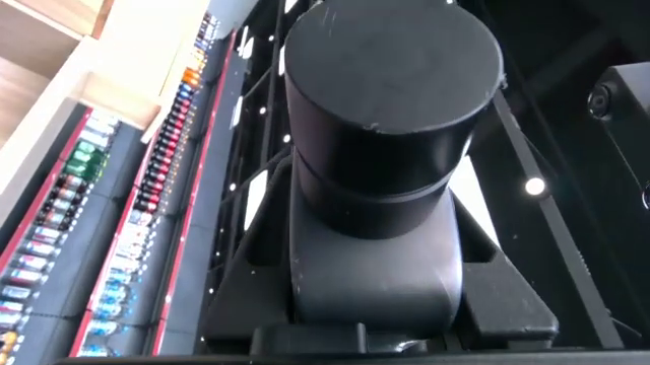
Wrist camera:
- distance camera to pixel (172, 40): 102.0 centimeters.
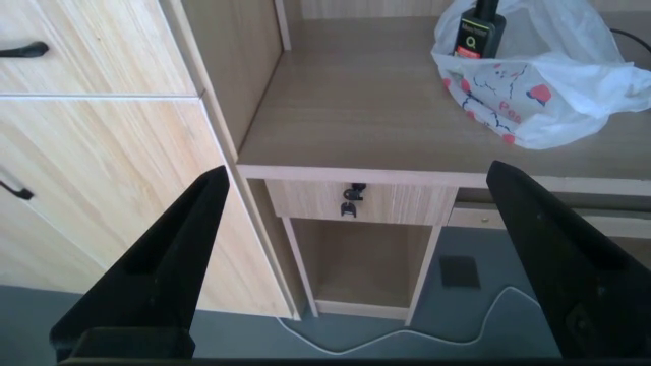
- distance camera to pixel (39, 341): 98.4 centimeters.
